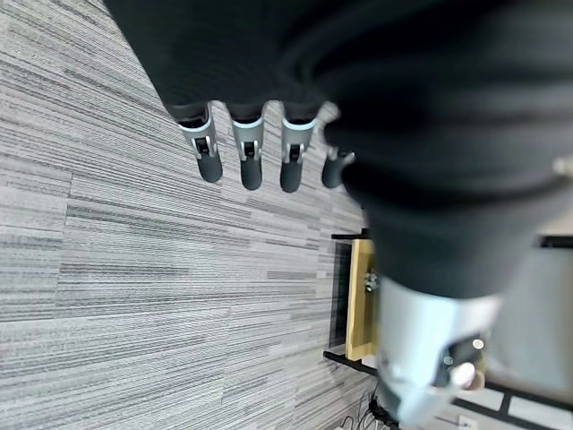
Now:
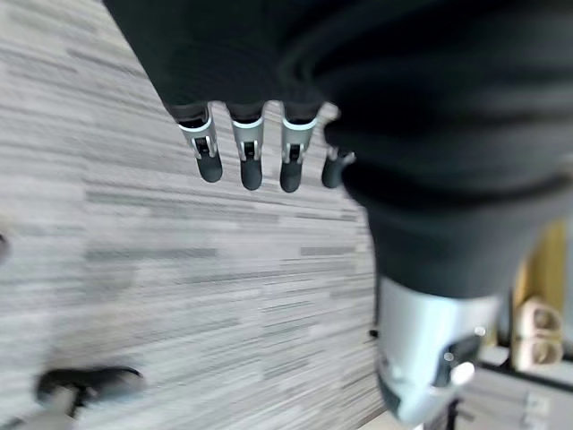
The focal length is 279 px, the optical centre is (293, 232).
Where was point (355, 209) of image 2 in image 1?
[318, 239]
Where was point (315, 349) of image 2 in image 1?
[274, 368]
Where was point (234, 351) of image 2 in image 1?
[197, 368]
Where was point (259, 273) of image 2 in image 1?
[227, 292]
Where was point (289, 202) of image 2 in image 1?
[260, 229]
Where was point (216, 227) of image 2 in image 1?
[190, 246]
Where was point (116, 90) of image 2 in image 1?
[109, 112]
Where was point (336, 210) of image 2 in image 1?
[301, 239]
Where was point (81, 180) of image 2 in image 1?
[64, 194]
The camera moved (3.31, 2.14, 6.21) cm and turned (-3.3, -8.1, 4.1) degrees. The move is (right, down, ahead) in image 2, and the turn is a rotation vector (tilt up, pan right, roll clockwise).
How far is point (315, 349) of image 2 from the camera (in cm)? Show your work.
In image 1: (274, 368)
Lens distortion: small
With the camera's turn undone = (274, 368) rotated by (3.3, 8.1, -4.1) degrees = (322, 349)
Shift in x = 322 - 315 = 7 px, too small to triangulate
Depth by eye ~ 95.3 cm
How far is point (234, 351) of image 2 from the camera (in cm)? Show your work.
In image 1: (197, 368)
Lens distortion: small
With the camera's turn undone = (197, 368) rotated by (3.3, 8.1, -4.1) degrees = (250, 349)
Shift in x = 250 - 234 = 16 px
Pixels from centre = 250 - 293 = -43 px
Depth = (focal length * move right - pixels from centre * move ahead) / shift = (279 * 3.31 - (-43) * 6.21) / 16 = (923.49 - (-267.03)) / 16 = 1190.52 / 16 = 74.4 cm
